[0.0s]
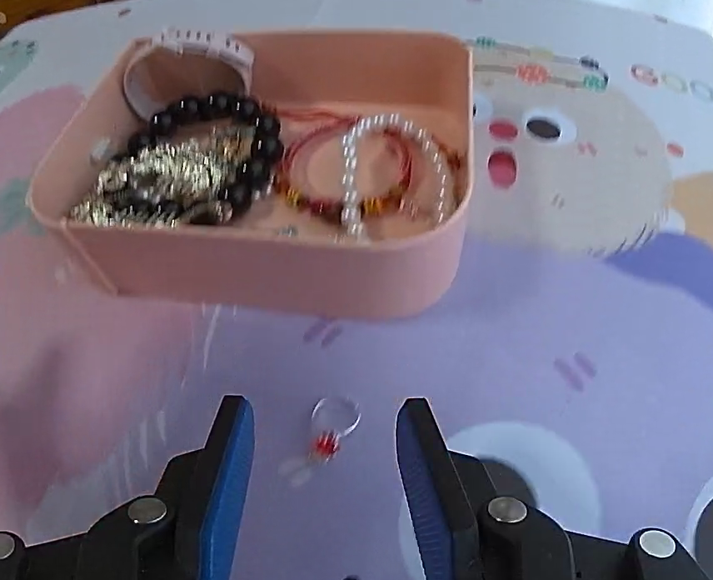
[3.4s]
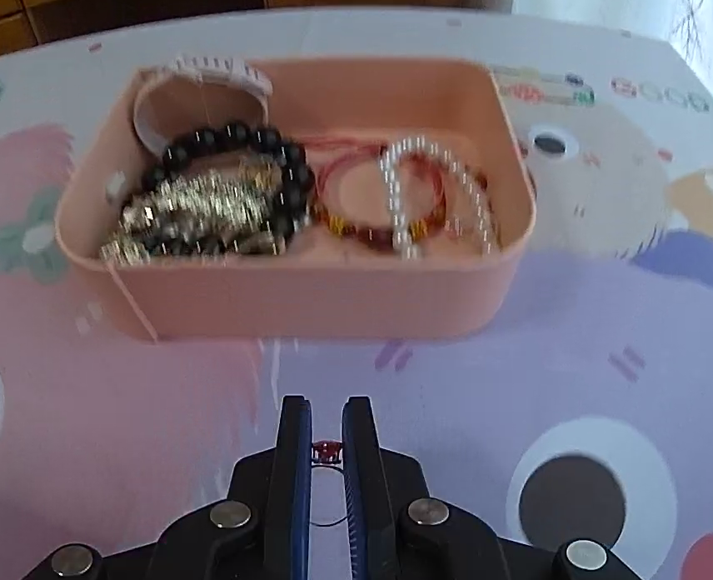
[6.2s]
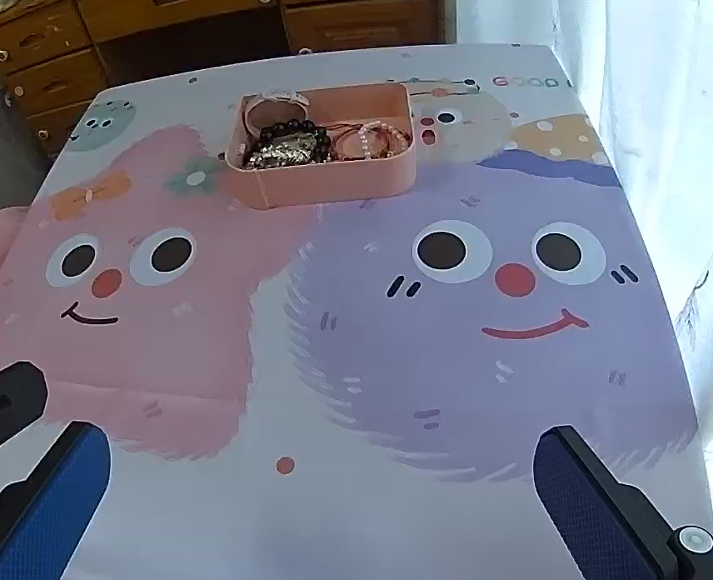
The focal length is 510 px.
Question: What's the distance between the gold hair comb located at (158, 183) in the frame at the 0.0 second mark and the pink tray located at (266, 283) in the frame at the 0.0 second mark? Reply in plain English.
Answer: The real-world distance between the gold hair comb located at (158, 183) in the frame at the 0.0 second mark and the pink tray located at (266, 283) in the frame at the 0.0 second mark is approximately 84 millimeters.

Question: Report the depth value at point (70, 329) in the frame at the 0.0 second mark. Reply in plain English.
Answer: Along the camera's viewing axis, point (70, 329) in the frame at the 0.0 second mark is 200 millimeters out.

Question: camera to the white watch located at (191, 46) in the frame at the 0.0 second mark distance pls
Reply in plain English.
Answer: The white watch located at (191, 46) in the frame at the 0.0 second mark is at a depth of 215 millimeters.

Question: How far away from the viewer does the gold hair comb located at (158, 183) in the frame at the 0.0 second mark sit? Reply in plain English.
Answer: The camera sees the gold hair comb located at (158, 183) in the frame at the 0.0 second mark at a depth of 219 millimeters.

